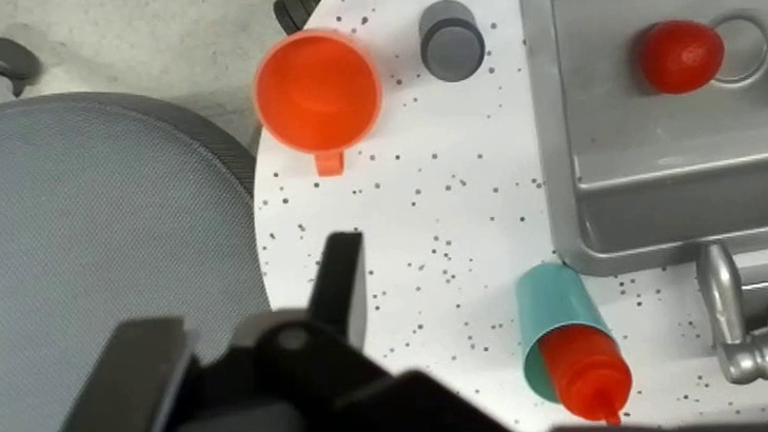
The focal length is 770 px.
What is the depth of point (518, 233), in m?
0.422
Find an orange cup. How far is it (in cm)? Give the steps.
Position in the image: (317, 87)
Edge pixels: (270, 51), (367, 133)
Apparent size = √((367 - 270)² + (133 - 51)²) = 127 px
Physical size ≈ 5.6 cm
Distance from the camera = focal length · physical size / apparent size = 770 · 5.6 / 127 = 34.0 cm
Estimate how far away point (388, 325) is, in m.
0.443
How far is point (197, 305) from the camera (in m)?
0.537
